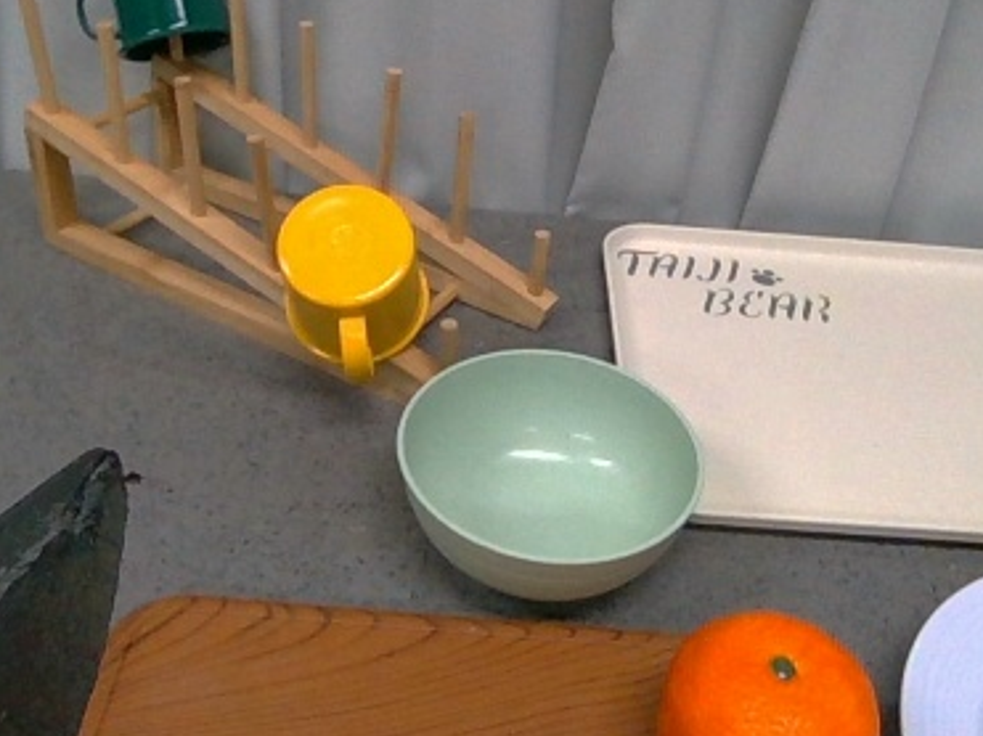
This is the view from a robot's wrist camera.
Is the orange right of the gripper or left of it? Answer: Right.
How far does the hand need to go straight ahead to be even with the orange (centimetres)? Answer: 15.3 centimetres.
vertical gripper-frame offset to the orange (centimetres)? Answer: 22.2 centimetres down.
